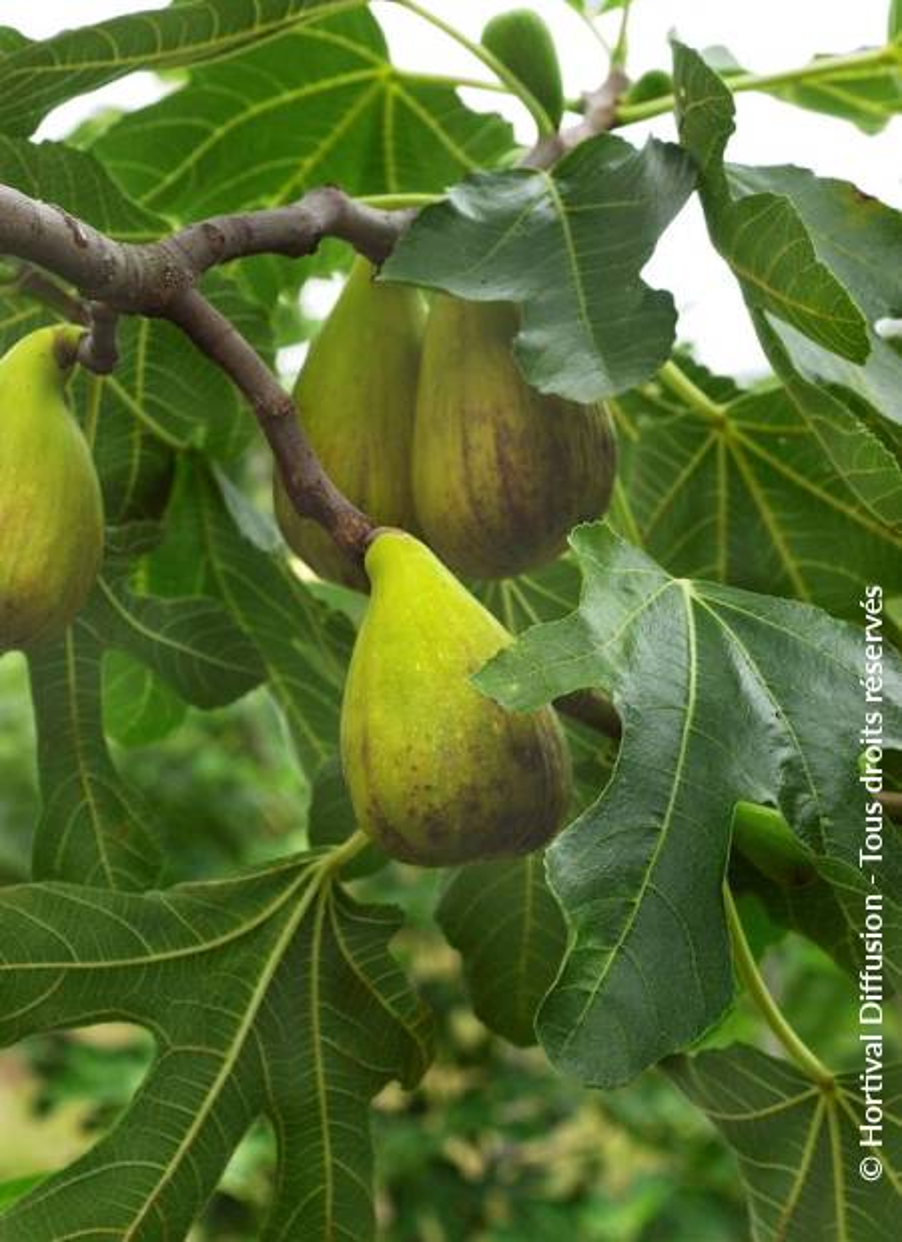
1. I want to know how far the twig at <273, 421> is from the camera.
Close to 63.4 centimetres.
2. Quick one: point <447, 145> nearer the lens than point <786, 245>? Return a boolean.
false
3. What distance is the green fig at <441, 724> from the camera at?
It's 59.2 centimetres away.
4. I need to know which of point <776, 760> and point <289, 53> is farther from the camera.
It would be point <289, 53>.
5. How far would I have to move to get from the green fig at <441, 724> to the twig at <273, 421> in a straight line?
Straight line: 8.8 centimetres.
